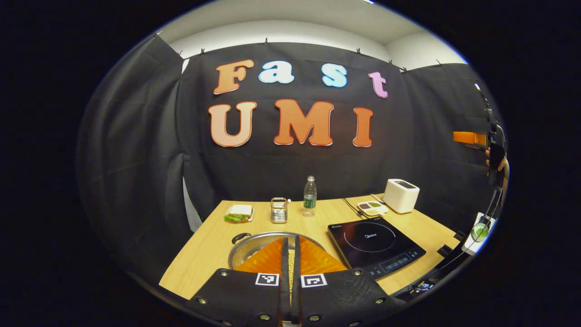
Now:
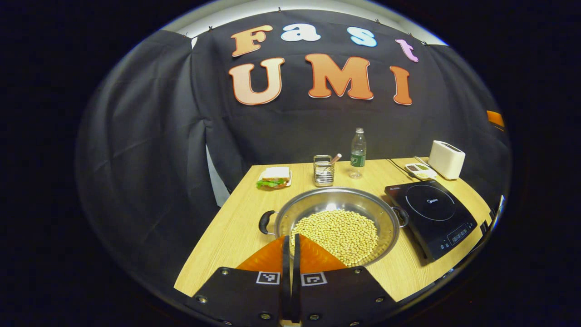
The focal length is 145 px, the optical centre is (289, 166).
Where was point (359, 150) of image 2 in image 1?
[310, 194]
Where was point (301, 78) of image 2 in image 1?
[269, 124]
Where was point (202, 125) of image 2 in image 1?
[180, 158]
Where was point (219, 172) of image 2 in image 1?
[193, 202]
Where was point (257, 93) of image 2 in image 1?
[230, 136]
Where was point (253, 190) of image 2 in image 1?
[221, 222]
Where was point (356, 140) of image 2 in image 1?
[308, 186]
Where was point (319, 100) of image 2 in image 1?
[283, 146]
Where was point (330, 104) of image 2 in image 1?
[292, 150]
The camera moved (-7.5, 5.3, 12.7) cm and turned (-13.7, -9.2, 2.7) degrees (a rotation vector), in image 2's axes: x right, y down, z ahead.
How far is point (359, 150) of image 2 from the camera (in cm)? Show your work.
Match in image 1: (310, 194)
Lens distortion: too large to triangulate
Depth ≈ 52.4 cm
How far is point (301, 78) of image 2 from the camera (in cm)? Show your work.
Match in image 1: (269, 124)
Lens distortion: too large to triangulate
Depth ≈ 62.9 cm
